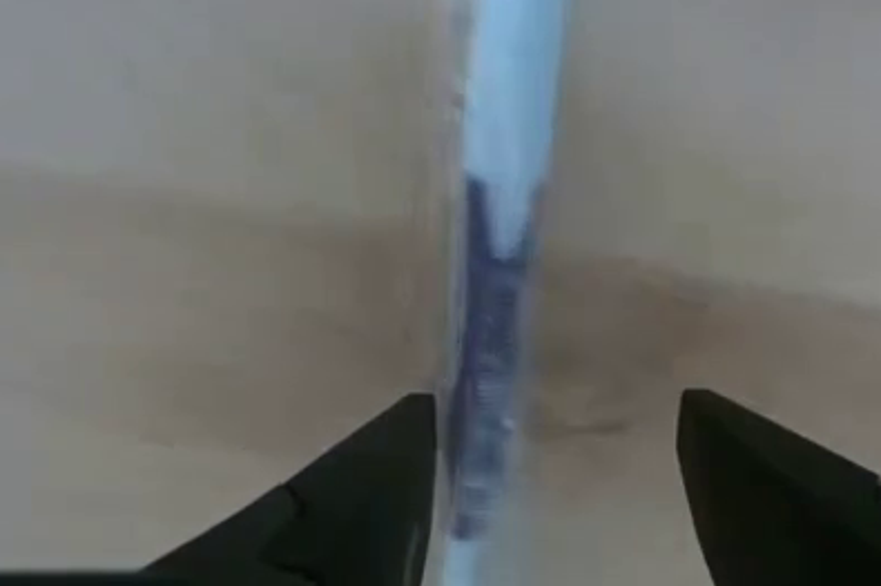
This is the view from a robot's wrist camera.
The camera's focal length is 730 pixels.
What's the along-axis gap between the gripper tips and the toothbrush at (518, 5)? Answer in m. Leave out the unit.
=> 0.018
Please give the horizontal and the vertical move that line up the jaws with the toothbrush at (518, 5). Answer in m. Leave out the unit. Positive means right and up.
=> [-0.007, 0.058]
